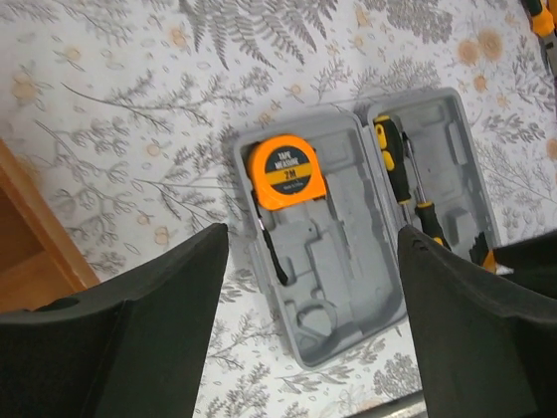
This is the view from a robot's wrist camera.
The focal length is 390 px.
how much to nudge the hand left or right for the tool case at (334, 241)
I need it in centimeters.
right 1.7 cm

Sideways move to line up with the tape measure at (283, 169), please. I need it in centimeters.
left 2.5 cm

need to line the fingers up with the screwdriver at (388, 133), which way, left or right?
right

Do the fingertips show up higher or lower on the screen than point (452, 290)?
higher

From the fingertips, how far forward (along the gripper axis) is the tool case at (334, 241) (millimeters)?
100 mm

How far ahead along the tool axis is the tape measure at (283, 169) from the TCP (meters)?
0.130 m

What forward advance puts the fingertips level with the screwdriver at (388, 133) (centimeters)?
18.4 cm

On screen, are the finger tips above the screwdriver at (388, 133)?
no

